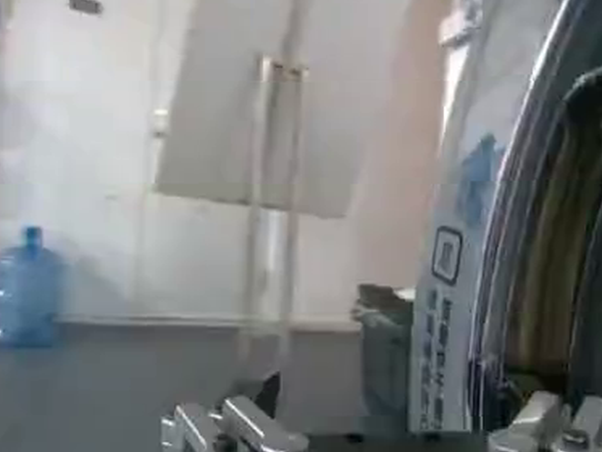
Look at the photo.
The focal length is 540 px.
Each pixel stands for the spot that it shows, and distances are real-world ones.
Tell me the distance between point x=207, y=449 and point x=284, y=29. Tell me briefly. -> Close to 1.33 metres.
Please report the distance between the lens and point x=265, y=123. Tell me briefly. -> Depth: 1.37 metres.
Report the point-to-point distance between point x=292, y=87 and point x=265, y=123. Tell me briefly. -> Straight line: 0.13 metres.
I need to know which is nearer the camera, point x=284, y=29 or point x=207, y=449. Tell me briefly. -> Closer: point x=207, y=449
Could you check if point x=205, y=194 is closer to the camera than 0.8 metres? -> Nope
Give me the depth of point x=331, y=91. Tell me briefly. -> The depth is 1.45 metres.
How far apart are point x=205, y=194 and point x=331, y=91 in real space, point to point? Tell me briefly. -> 0.43 metres or so.
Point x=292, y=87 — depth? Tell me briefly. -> It's roughly 1.40 metres from the lens.
